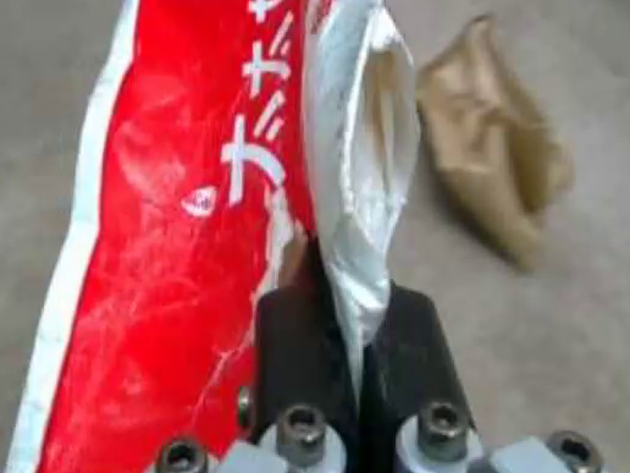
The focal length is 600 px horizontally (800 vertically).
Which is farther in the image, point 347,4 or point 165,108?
point 165,108

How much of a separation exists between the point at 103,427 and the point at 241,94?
2.94 inches

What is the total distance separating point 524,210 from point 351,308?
0.326m

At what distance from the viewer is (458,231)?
40.3cm

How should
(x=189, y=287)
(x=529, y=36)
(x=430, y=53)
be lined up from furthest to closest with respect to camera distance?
(x=529, y=36) → (x=430, y=53) → (x=189, y=287)

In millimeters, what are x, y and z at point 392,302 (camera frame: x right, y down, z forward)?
(16, 10, 122)

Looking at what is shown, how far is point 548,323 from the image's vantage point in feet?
1.242

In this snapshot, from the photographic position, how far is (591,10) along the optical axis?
2.862 ft

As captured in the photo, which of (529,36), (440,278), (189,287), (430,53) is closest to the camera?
(189,287)

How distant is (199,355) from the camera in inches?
5.71

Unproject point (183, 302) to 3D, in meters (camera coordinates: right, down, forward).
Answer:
(-0.034, 0.013, 0.150)

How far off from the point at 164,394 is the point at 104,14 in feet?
1.052

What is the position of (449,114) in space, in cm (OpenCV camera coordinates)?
(9.1, -6.2, 41.4)

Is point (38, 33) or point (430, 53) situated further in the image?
point (430, 53)

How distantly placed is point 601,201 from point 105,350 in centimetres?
46.5

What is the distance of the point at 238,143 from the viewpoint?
15.9 cm

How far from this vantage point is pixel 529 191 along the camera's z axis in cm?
40.3

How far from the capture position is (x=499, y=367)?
0.335 metres

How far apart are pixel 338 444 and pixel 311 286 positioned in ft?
0.122

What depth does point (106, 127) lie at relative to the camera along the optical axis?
169mm

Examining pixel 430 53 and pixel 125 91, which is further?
pixel 430 53

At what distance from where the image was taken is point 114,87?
0.173 m

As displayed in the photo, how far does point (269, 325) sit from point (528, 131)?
32.4cm
